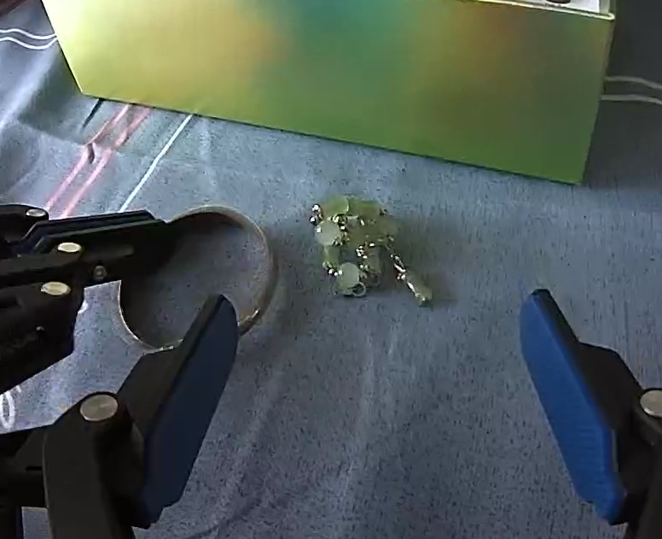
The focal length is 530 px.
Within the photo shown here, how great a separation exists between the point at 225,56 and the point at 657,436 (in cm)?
20.3

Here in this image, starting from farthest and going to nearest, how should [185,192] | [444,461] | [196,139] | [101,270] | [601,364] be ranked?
[196,139] → [185,192] → [101,270] → [444,461] → [601,364]

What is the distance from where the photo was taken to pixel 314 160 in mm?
216

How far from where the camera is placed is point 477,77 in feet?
0.536

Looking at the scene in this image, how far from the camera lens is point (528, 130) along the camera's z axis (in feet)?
0.565

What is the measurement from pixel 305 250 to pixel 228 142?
0.077 m

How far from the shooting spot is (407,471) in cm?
13.7

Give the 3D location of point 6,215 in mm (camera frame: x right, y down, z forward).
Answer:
(-112, -13, 156)

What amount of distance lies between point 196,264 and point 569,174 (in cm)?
14.3

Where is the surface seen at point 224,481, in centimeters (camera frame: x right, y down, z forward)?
(-3.1, 6.2, 14.3)

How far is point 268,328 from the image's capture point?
172mm

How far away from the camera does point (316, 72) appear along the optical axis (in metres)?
0.192

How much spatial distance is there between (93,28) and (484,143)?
197mm

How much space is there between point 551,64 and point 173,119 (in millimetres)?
183

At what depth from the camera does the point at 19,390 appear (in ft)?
0.549

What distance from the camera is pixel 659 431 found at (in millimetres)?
67

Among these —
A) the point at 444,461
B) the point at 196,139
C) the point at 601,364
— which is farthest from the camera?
the point at 196,139

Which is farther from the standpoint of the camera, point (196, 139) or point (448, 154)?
point (196, 139)

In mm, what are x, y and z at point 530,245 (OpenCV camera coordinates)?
(69, -7, 173)

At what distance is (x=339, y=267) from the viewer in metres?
0.178

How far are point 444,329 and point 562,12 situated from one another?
104 millimetres

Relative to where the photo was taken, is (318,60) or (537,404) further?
(318,60)

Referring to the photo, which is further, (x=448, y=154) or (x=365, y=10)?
(x=448, y=154)
